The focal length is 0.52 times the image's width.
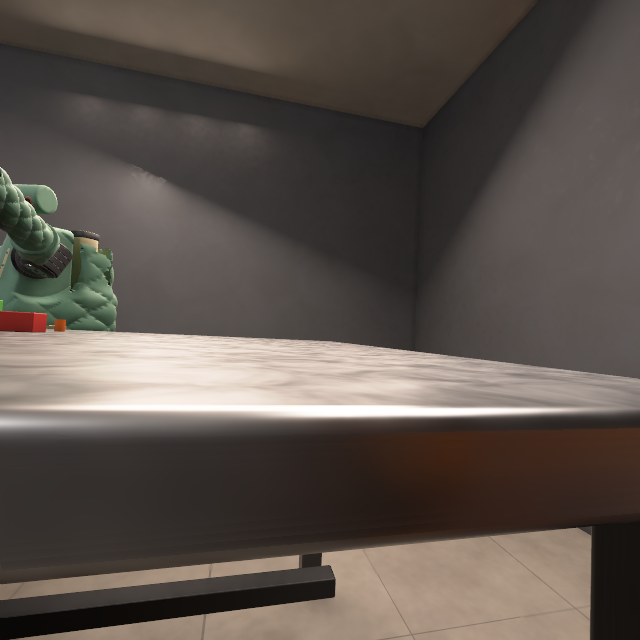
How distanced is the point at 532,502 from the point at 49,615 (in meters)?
1.099

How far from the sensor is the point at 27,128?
2.635 metres

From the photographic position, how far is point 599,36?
5.597ft

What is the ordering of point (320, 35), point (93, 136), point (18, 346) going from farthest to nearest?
point (93, 136) > point (320, 35) > point (18, 346)

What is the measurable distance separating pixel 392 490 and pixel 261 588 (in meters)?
0.991

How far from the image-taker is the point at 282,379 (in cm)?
18.4

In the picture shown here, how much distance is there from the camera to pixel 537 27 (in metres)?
2.086

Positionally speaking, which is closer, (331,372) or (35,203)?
(331,372)

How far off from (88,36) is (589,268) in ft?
11.794

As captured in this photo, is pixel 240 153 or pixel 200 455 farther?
pixel 240 153

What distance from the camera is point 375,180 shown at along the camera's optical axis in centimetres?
327.6

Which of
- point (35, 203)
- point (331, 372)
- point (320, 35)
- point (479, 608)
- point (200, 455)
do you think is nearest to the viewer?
point (200, 455)

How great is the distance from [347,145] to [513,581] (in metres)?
3.273

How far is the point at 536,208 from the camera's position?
2.017 metres

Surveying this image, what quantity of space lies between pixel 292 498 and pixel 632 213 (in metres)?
2.037

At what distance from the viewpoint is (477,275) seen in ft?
8.169

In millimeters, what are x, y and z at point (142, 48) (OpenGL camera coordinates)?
(-1332, 2038, -2595)

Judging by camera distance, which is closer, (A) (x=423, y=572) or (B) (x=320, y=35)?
(A) (x=423, y=572)

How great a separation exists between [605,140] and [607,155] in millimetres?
79

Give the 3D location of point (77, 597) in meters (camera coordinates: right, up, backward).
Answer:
(-0.570, -0.652, -0.812)

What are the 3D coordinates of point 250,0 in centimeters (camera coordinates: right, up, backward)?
(-43.8, 201.2, -217.6)

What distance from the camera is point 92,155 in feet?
8.962

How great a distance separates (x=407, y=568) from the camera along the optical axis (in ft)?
4.320
